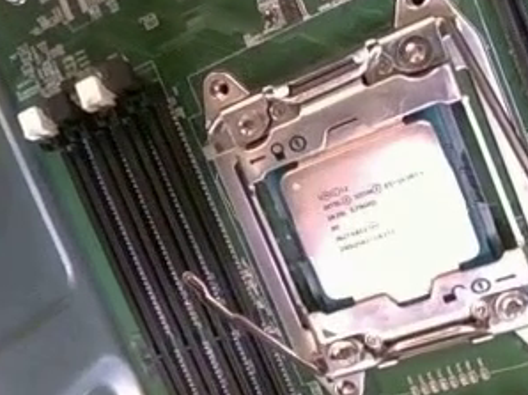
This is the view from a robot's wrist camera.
1. The cpu width? Tell me briefly.
43 mm or so.
2. From this vantage point, how far off is the black memory strips? Tell me briefly.
Estimated at 208 mm.
